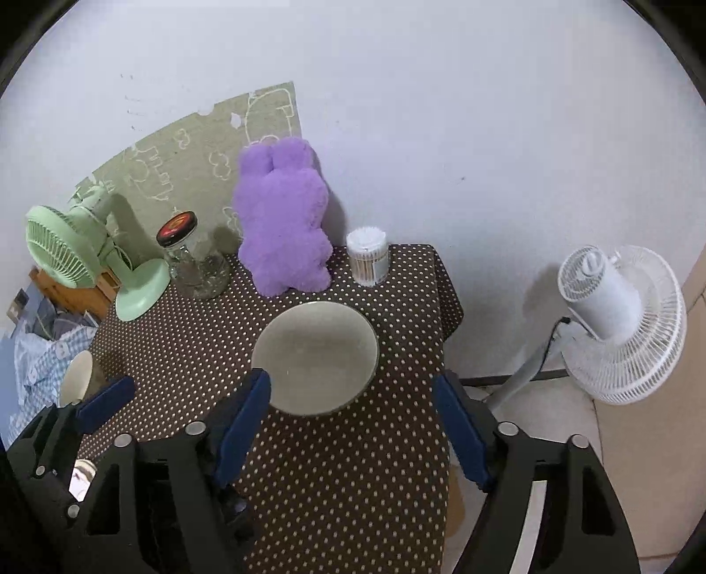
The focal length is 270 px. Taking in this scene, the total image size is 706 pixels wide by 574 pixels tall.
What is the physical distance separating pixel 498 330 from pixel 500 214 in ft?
1.181

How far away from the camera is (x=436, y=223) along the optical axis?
1.363ft

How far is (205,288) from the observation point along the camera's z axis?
394 mm

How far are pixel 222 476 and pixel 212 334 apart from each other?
1.132 feet

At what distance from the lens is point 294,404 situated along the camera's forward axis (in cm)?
22.8

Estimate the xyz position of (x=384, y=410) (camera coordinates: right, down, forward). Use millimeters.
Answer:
(36, 117, 275)

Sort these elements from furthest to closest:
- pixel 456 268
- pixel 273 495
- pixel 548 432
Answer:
pixel 548 432, pixel 456 268, pixel 273 495

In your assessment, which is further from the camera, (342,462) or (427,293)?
(427,293)

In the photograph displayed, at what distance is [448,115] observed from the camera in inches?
10.91

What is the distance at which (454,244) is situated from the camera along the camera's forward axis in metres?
0.445

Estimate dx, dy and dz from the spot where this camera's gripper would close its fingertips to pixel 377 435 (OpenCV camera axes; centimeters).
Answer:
(2.6, 10.2, 12.9)

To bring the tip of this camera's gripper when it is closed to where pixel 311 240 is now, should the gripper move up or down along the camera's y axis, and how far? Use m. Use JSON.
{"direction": "up", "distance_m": 0.115}

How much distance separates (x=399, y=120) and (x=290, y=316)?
283mm

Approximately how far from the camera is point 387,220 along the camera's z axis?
0.423 meters

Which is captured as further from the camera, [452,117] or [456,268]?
[456,268]

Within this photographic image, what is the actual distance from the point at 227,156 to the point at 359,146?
0.203 metres

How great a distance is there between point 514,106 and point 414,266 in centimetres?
28.9

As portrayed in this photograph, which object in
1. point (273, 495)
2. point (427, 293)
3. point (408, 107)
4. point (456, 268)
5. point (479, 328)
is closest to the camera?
point (273, 495)

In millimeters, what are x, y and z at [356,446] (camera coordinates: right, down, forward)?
(6, 149, 254)

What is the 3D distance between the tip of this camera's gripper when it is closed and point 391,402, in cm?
17.3

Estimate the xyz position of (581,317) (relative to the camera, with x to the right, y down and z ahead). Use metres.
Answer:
(0.349, 0.023, 0.301)

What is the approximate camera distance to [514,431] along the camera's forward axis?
0.072 metres

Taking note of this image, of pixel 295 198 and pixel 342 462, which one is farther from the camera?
pixel 295 198

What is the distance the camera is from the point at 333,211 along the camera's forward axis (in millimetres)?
417

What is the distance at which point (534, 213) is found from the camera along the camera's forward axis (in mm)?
367

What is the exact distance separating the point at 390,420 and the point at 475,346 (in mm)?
534

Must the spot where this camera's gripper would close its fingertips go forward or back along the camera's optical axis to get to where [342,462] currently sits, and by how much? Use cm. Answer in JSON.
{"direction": "forward", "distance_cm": 11.5}
